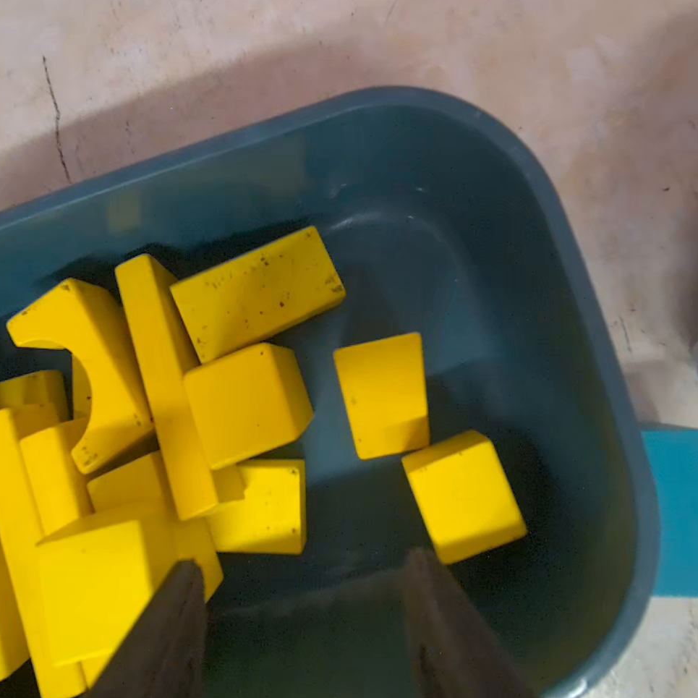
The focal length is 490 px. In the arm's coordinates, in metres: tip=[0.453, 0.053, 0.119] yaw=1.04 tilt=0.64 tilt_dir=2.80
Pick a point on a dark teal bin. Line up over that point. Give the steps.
Dark teal bin: pixel (422, 191)
Going straight down, the gripper lands at: (336, 503)
Error right in the picture ≈ 0.035 m
Error up in the picture ≈ 0.112 m
Picture right, in the arm's axes = (cos(yaw), sin(yaw)) = (cos(1.04), sin(1.04)) = (0.506, 0.862)
Picture up, in the arm's axes = (-sin(yaw), cos(yaw)) = (-0.862, 0.506)
Move = error right * picture right + error up * picture up = 0.035 * (0.506, 0.862) + 0.112 * (-0.862, 0.506) = (-0.079, 0.087) m
Goal = tip + move = (0.453, 0.053) + (-0.079, 0.087) = (0.374, 0.140) m
Distance to move = sqrt((-0.079)^2 + 0.087^2) = 0.118 m
Already lined up (within 0.02 m)? 0.118 >= 0.02, so no
